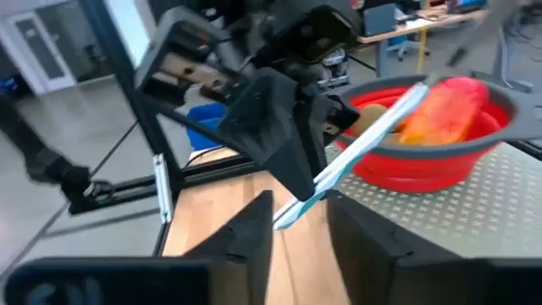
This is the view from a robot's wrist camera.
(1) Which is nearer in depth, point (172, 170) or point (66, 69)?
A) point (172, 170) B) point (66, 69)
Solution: A
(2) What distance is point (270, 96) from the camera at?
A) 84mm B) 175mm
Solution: B
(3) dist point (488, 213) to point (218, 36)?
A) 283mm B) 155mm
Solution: A
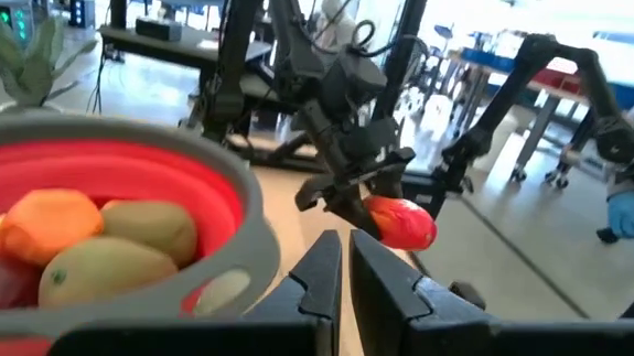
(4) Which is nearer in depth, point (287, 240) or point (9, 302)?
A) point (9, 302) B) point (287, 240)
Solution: A
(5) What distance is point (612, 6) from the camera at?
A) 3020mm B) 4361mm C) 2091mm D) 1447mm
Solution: B
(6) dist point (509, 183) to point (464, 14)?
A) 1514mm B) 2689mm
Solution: B
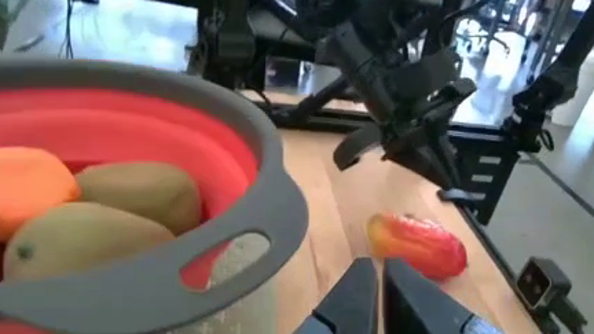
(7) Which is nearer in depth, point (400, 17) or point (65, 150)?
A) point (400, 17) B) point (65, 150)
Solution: B
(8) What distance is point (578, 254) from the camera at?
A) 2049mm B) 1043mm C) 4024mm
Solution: A
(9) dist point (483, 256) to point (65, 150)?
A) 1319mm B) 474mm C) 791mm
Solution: B
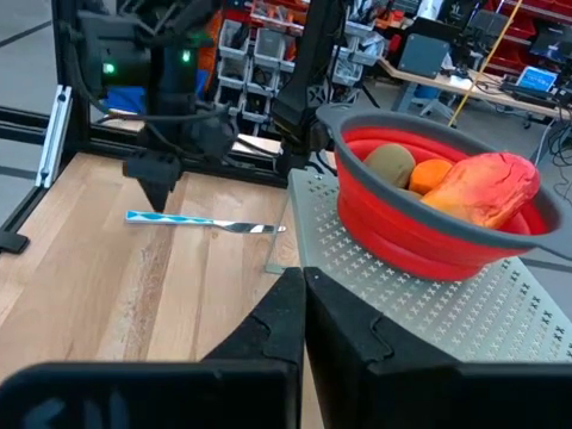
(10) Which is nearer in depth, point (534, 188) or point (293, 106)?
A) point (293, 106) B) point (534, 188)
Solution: B
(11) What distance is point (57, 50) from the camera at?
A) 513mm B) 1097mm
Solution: A
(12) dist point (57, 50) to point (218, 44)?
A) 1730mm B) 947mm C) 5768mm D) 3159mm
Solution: A
